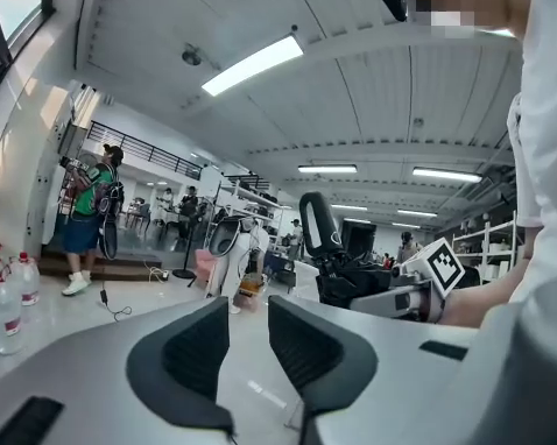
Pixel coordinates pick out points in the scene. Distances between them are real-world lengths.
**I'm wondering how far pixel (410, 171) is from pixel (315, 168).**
About 6.8 feet.

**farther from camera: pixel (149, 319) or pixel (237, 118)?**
Pixel (237, 118).

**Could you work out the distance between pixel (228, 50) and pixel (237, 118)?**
About 4.3 feet.

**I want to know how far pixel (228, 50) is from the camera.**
About 4.4 feet.

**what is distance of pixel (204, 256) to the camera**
About 7.6 feet.

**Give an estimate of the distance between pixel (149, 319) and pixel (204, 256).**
About 8.2 feet.

